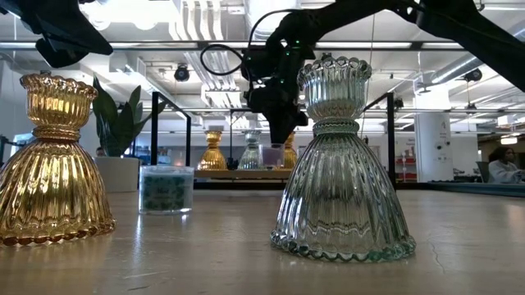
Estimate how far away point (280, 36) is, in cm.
53.2
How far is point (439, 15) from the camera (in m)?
0.433
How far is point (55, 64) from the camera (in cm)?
40.5
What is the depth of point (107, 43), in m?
0.361
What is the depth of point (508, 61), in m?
0.399
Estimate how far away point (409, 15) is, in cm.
51.0
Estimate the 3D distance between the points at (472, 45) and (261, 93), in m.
0.352
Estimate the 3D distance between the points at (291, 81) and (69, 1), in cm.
36.0
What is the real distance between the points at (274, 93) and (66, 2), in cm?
30.8
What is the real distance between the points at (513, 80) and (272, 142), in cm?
40.3
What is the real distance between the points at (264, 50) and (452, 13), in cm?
33.1
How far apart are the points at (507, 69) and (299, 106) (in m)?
0.335
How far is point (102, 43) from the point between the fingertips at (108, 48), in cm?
1.0
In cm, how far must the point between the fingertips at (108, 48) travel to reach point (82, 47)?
3.3
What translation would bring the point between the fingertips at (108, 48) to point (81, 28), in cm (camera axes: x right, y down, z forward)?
-2.4, -1.9, -2.0
